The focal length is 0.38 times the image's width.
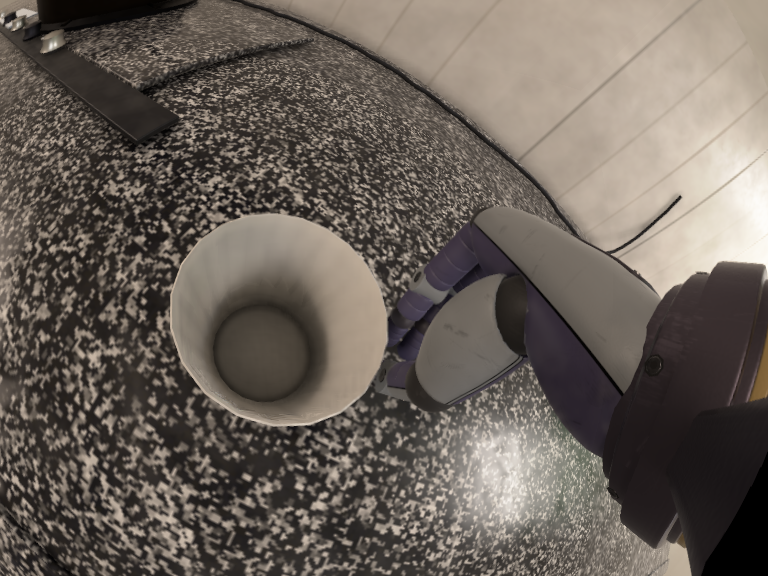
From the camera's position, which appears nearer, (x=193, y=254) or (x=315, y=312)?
(x=193, y=254)

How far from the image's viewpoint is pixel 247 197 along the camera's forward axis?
24.3cm

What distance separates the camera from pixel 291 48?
431 mm

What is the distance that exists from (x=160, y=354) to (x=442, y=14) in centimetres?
91.2

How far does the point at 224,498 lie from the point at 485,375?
18.0 cm

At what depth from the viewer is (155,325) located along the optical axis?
160mm

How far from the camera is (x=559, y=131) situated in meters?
0.652

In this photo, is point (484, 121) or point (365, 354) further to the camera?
point (484, 121)

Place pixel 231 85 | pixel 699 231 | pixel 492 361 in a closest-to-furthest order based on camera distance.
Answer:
pixel 492 361, pixel 231 85, pixel 699 231

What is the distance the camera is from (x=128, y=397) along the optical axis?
130 millimetres

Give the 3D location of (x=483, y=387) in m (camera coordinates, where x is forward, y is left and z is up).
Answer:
(0.091, -0.034, -0.034)

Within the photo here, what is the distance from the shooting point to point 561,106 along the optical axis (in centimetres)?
59.7

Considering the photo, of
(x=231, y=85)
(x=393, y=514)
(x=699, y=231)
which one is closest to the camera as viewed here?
(x=393, y=514)

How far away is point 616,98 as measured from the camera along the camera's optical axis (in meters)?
0.499

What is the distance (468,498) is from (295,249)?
0.262 m

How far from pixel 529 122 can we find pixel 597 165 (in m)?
0.253

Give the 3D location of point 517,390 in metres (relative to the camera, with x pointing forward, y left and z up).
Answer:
(0.311, -0.160, -0.123)

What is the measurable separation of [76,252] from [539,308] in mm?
293

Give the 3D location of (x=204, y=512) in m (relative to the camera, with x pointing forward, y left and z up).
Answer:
(0.122, 0.115, -0.144)

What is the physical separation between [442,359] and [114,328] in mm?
213

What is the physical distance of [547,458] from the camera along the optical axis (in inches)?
11.37

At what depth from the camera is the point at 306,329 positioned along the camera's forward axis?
0.694 feet
